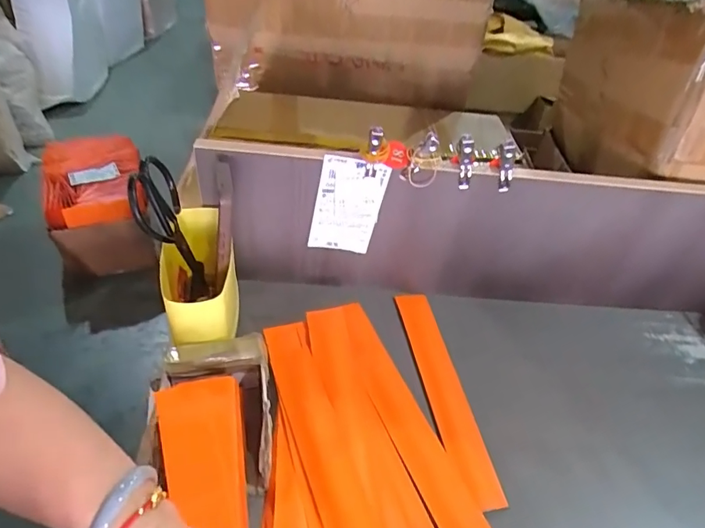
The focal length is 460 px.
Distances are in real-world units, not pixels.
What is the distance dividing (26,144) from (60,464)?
2154 mm

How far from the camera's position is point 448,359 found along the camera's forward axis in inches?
21.33

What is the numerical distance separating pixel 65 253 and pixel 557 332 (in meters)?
1.379

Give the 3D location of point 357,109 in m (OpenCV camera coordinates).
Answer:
(0.009, -0.286, 0.848)

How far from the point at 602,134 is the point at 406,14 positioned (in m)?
0.419

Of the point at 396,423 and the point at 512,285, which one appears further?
the point at 512,285

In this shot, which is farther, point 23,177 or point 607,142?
point 23,177

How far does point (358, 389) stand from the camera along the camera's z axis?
488 mm

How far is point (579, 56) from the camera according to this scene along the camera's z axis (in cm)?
67.5

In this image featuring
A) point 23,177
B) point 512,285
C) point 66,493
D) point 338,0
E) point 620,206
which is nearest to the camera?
point 66,493

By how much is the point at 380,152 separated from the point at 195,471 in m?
0.355

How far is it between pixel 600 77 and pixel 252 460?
64.6 cm

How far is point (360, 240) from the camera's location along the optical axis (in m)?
0.581

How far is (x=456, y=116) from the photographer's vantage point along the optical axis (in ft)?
2.890

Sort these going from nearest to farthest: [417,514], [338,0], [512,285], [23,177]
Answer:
[417,514], [512,285], [338,0], [23,177]

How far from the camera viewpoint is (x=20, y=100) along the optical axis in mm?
1973

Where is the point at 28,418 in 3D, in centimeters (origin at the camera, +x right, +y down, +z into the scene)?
(-22.9, 10.9, 32.5)

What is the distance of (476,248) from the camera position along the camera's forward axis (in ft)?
1.888

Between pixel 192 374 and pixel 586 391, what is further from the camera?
pixel 586 391

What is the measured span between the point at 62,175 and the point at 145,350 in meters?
0.590

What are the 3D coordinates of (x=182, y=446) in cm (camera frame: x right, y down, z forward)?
(-14.7, 15.8, 39.8)

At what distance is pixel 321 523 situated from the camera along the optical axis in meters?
0.414

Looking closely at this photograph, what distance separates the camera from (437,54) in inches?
31.43
